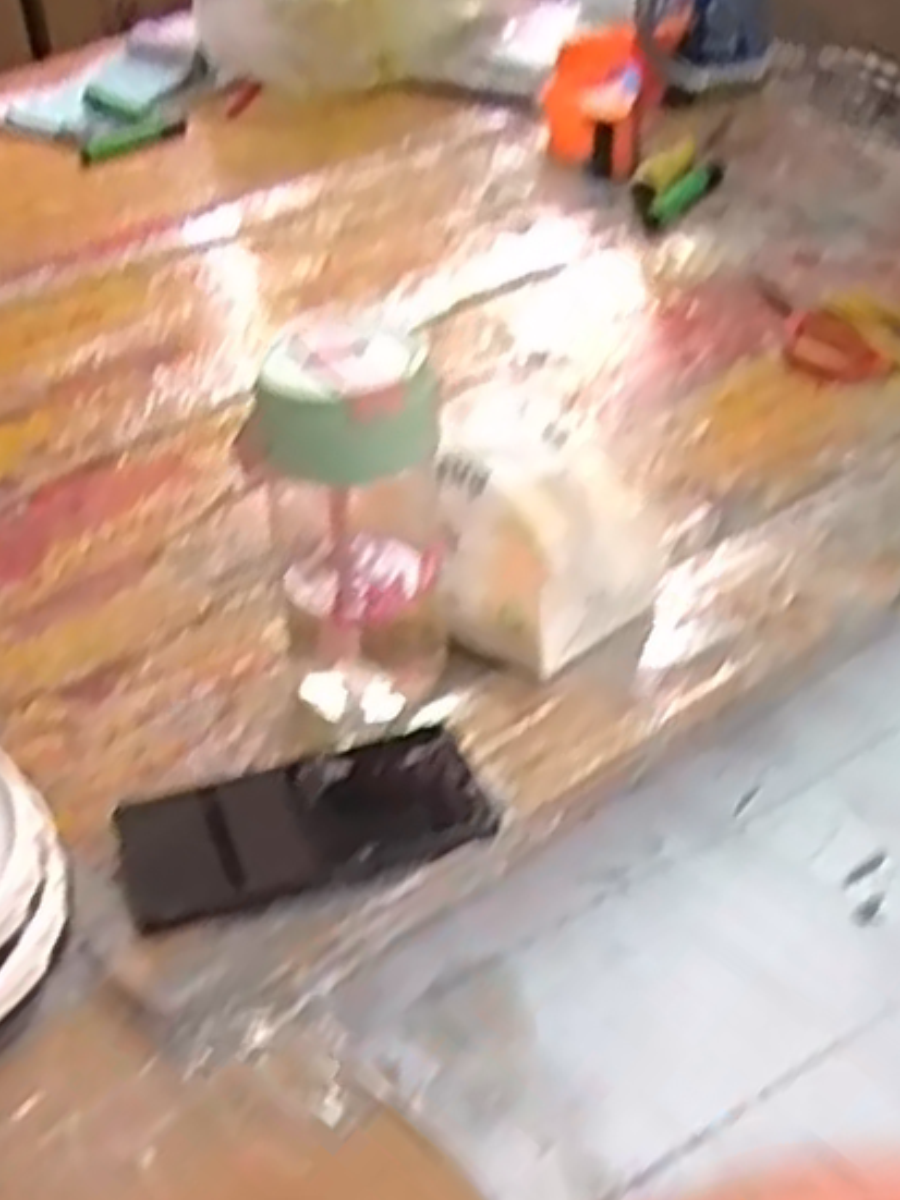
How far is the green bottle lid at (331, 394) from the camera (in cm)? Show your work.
Edge pixels: (246, 421), (439, 420)
Physical span ≈ 8.6 cm
Span in pixels = √((439 - 246)² + (421 - 420)²) = 193 px
Focal length ≈ 1340 px
Distance from the camera = focal length × physical span / span in pixels = 1340 × 8.6 / 193 = 59.7 cm
